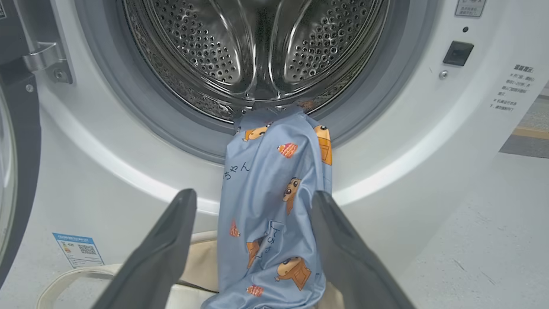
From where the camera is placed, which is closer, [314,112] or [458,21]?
[458,21]

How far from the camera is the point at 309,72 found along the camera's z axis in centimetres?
63.5

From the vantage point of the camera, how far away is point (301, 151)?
0.348 meters

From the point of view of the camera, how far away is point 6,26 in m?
0.230

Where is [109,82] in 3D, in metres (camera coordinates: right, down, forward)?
(-0.177, -0.078, 0.311)

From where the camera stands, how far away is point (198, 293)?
1.465 ft

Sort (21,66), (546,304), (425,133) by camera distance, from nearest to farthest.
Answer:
(21,66) → (425,133) → (546,304)

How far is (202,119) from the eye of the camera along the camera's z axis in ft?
1.321

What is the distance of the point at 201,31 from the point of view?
597 millimetres

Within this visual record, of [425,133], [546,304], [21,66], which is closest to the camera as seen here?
[21,66]

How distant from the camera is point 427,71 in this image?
303 mm

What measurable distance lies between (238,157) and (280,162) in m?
0.053

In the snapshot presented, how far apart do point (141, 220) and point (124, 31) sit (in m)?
0.263

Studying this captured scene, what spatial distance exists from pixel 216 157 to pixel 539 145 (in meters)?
1.342

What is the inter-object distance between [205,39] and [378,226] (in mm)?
487

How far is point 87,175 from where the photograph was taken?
1.227ft

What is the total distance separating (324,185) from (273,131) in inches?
3.54

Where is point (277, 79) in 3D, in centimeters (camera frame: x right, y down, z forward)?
(0.7, -16.3, 64.8)

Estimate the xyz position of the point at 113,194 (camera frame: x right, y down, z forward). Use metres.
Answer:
(-0.224, 0.056, 0.397)

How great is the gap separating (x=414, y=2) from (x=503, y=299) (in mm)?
684

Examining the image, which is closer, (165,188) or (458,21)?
(458,21)

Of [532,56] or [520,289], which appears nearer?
[532,56]

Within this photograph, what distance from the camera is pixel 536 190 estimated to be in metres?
0.942
